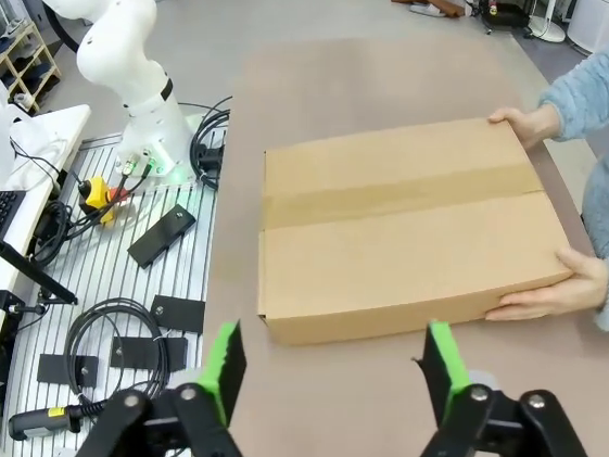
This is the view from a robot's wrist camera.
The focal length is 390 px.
Input: distance from the box at column 406, row 228 to the spot at pixel column 542, row 110 (centimetres)? Tell me briefly.
Output: About 33.6 centimetres.
Input: dist the spot at pixel column 515, row 79 to the spot at pixel column 547, row 75 (centimetres)? Tell me briefly.
Output: Around 30.5 centimetres, point to point.
Input: Distance of the spot at pixel column 515, row 79 from the lens (centimetres)? Tell me briefly.
Output: Estimated at 206.4 centimetres.
Input: Tell me how far into the scene the box at column 406, row 228 sits, measured from the camera. (Unit: centimetres) Tell me briefly.
Output: About 42.7 centimetres.
